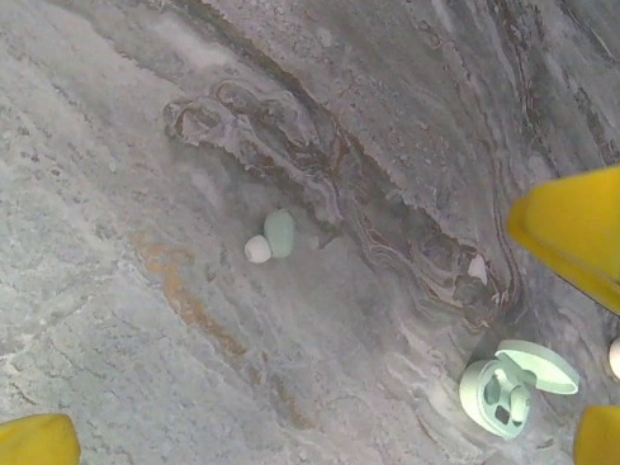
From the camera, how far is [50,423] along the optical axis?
3.35 inches

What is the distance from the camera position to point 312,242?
0.254 m

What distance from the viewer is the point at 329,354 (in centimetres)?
25.3

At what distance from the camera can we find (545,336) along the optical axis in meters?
0.378

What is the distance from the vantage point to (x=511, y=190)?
0.372m

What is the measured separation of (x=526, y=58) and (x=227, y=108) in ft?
0.950

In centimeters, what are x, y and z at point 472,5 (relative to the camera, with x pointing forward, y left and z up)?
(36.8, -12.0, 16.7)

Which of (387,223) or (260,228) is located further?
(387,223)

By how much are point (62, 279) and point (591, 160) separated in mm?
455

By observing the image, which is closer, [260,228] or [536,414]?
[260,228]

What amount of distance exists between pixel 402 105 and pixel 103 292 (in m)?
0.206

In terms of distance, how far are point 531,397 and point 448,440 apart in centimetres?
9.9

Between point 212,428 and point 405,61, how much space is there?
241mm

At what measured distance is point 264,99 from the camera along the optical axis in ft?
0.811

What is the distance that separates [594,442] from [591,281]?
11.4 centimetres

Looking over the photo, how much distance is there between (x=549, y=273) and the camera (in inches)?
15.43

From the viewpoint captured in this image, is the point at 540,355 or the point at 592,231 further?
the point at 540,355

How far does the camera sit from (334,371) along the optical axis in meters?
0.253

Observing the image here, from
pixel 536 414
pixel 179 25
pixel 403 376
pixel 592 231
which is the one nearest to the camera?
pixel 592 231

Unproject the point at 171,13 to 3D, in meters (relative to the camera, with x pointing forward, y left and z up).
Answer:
(0.223, 0.061, 0.097)

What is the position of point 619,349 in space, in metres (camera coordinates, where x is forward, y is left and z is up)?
(0.431, -0.274, -0.103)

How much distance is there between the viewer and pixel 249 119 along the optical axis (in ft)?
0.790

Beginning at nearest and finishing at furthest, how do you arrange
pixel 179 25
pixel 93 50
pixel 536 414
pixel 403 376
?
1. pixel 93 50
2. pixel 179 25
3. pixel 403 376
4. pixel 536 414
